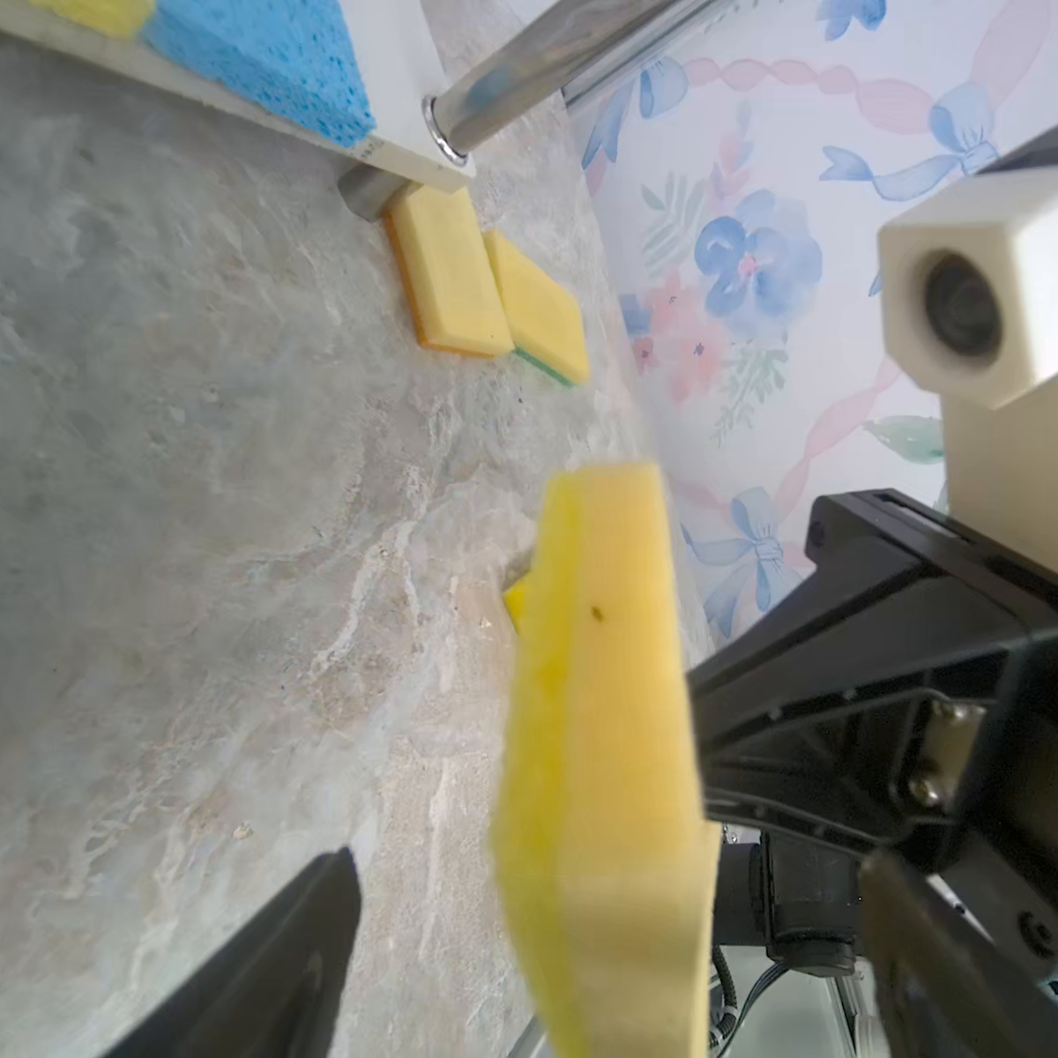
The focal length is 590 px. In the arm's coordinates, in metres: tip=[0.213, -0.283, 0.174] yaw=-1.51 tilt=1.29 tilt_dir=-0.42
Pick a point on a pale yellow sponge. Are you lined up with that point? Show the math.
Pale yellow sponge: pixel (442, 262)
Where the gripper would land, going straight down: (98, 913)
Offset right in the image: about 0.045 m
Offset up in the image: about 0.313 m
Image right, in the arm's axes = (cos(yaw), sin(yaw)) = (cos(-1.51), sin(-1.51)) = (0.061, -0.998)
Image up, in the arm's axes = (-sin(yaw), cos(yaw)) = (0.998, 0.061)
Move = offset right * image right + offset up * image up = 0.045 * (0.061, -0.998) + 0.313 * (0.998, 0.061) = (0.315, -0.026) m
Goal = tip + move = (0.213, -0.283) + (0.315, -0.026) = (0.528, -0.309) m
Length of the move = sqrt(0.315^2 + (-0.026)^2) = 0.316 m
Lined up (within 0.02 m)? 0.316 >= 0.02, so no
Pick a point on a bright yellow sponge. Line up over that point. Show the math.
Bright yellow sponge: pixel (542, 310)
Where the gripper would land, going straight down: (98, 913)
Offset right in the image: about 0.139 m
Offset up in the image: about 0.373 m
Image right, in the arm's axes = (cos(yaw), sin(yaw)) = (cos(-1.51), sin(-1.51)) = (0.061, -0.998)
Image up, in the arm's axes = (-sin(yaw), cos(yaw)) = (0.998, 0.061)
Move = offset right * image right + offset up * image up = 0.139 * (0.061, -0.998) + 0.373 * (0.998, 0.061) = (0.381, -0.116) m
Goal = tip + move = (0.213, -0.283) + (0.381, -0.116) = (0.594, -0.399) m
Length of the move = sqrt(0.381^2 + (-0.116)^2) = 0.398 m
Lined up already (within 0.02 m)? 0.398 >= 0.02, so no
